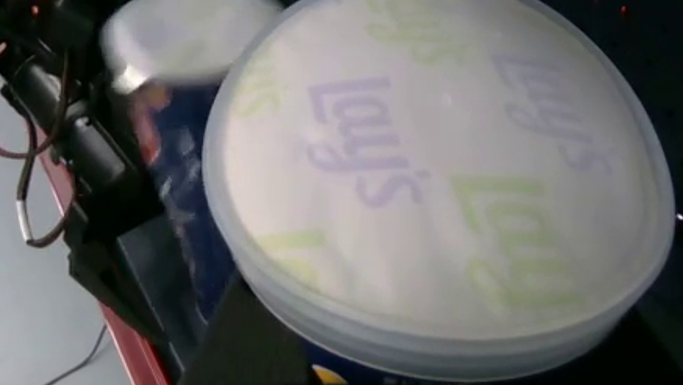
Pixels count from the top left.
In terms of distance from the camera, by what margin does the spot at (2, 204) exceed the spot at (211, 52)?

around 4.9 ft

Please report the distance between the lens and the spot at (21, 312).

around 4.8 ft

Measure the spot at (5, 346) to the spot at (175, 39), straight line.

around 5.0 ft

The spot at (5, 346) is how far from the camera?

around 4.6 ft

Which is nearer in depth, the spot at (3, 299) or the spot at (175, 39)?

the spot at (175, 39)

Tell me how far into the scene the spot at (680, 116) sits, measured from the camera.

around 1.0 ft

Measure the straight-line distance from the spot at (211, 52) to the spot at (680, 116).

around 0.9 ft

